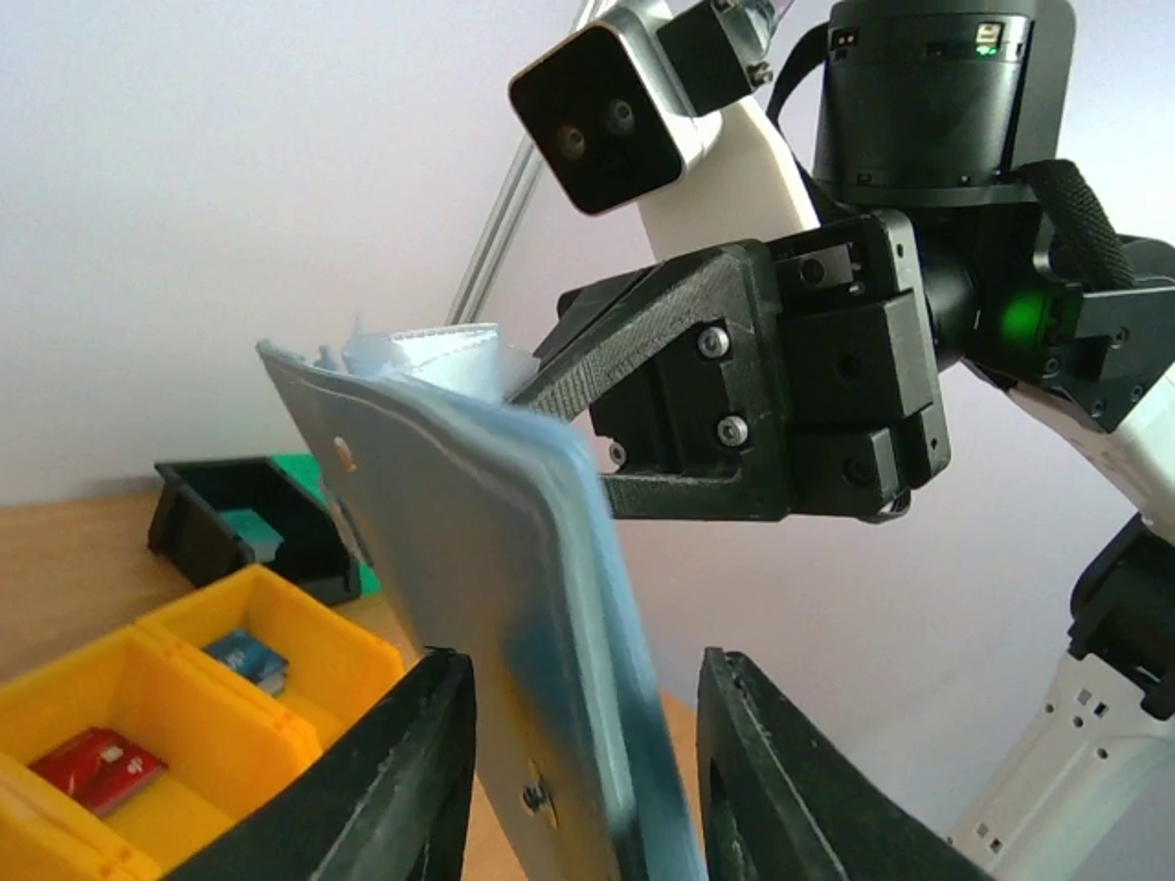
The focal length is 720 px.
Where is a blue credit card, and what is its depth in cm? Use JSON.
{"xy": [239, 650], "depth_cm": 55.2}
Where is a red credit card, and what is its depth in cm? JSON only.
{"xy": [100, 769], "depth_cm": 43.4}
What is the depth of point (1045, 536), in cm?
69.2
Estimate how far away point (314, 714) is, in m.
0.56
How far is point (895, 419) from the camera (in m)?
0.16
